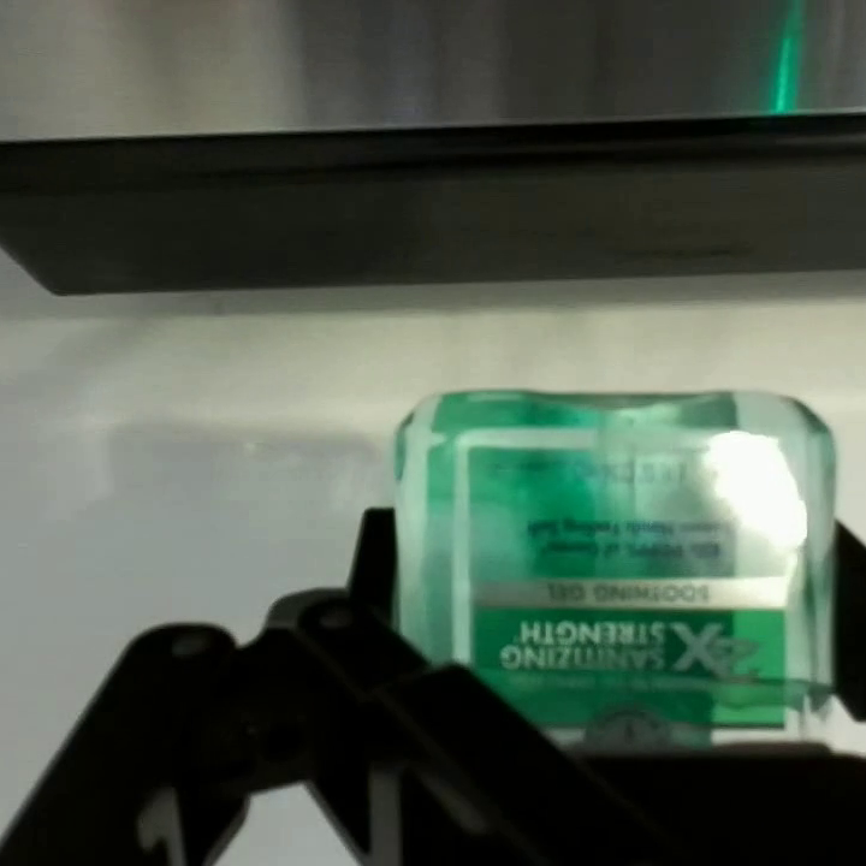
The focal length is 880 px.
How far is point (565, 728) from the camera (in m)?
0.126
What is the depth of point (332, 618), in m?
0.119
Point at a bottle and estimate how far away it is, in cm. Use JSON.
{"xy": [617, 515], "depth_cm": 13.1}
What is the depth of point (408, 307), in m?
0.299
